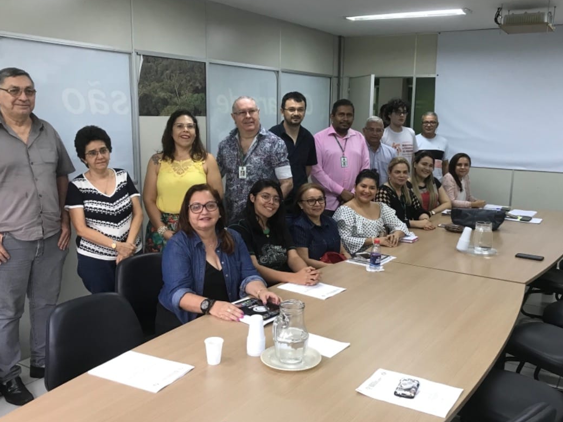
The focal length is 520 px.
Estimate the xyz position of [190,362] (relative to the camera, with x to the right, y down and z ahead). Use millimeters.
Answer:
(-330, 550, 1892)

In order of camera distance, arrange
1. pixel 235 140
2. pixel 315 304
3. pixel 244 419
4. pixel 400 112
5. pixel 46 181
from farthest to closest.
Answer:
pixel 400 112, pixel 235 140, pixel 46 181, pixel 315 304, pixel 244 419

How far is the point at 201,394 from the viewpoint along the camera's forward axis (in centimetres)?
167

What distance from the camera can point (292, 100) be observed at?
4.08 meters

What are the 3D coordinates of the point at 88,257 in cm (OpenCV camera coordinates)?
(-122, 29, 331)

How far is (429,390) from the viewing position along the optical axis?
5.60 ft

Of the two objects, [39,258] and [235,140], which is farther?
[235,140]

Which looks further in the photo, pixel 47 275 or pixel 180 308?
pixel 47 275

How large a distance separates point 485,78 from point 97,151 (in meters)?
5.36

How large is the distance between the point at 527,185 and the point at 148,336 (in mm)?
5638

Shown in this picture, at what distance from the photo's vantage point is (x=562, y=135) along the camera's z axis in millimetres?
6483

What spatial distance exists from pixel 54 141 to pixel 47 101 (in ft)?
1.86

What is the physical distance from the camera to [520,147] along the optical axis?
673cm

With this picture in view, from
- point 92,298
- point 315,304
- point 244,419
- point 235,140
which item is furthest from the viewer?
point 235,140

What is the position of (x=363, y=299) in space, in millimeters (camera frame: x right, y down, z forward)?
(410, 443, 2614)

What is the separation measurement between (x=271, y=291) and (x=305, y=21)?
4.19 meters

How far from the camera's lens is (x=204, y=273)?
258cm

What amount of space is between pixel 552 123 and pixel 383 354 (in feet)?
18.6

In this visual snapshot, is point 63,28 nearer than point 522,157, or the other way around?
point 63,28

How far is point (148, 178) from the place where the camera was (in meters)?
3.68

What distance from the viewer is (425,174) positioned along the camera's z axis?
4.93 metres

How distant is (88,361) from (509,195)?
6.17 meters

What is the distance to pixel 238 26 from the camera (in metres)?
5.29
